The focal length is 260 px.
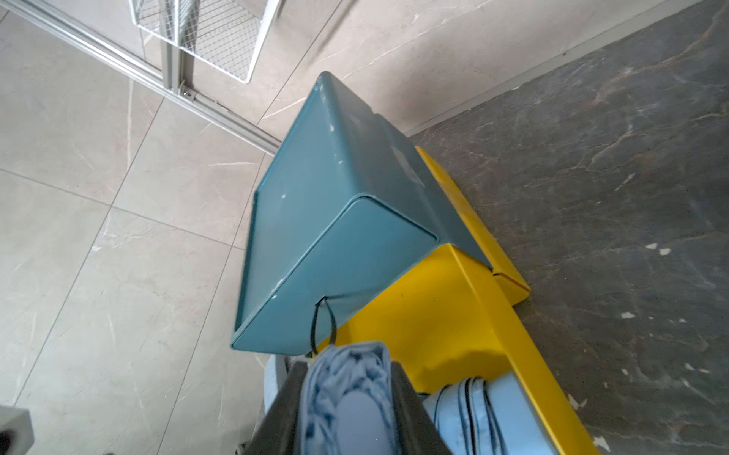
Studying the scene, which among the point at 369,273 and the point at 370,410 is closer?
the point at 370,410

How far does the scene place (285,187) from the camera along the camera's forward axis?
24.6 centimetres

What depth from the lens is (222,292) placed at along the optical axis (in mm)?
647

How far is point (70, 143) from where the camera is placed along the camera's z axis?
50.8 centimetres

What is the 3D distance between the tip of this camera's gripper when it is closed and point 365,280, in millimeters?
94

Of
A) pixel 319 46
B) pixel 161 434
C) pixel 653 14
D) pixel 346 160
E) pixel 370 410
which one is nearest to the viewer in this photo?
pixel 370 410

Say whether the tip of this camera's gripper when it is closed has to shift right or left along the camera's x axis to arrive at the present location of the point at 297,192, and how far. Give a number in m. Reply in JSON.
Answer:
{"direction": "left", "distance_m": 0.045}

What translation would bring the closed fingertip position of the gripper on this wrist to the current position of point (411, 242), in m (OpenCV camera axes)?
(0.039, -0.042, 0.072)

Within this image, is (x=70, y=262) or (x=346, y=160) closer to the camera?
(x=346, y=160)

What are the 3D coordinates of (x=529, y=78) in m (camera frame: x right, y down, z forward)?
(0.232, -0.181, 0.331)

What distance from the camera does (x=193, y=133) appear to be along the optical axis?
0.63m

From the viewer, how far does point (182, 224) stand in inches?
23.92

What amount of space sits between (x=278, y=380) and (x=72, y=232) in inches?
19.31

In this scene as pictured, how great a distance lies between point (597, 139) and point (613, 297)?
14.4cm

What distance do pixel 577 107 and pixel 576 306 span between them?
19.8 centimetres

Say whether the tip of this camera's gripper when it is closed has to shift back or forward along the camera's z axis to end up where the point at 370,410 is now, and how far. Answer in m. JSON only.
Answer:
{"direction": "back", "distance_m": 0.025}

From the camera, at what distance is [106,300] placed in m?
0.52

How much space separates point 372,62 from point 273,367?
1.939ft

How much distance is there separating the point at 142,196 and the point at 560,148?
0.75m

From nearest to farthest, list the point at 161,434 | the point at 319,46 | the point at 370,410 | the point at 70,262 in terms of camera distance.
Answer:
the point at 370,410, the point at 319,46, the point at 70,262, the point at 161,434

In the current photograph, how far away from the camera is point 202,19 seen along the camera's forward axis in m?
0.33

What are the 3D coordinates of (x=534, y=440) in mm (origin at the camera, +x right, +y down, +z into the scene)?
(100, 107, 138)

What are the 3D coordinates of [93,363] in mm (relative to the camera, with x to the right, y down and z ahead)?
(-506, 249, 502)

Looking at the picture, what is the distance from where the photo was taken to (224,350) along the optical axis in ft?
2.09

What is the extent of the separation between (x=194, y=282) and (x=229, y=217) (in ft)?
0.55

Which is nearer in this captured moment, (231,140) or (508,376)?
(508,376)

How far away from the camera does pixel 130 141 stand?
22.12 inches
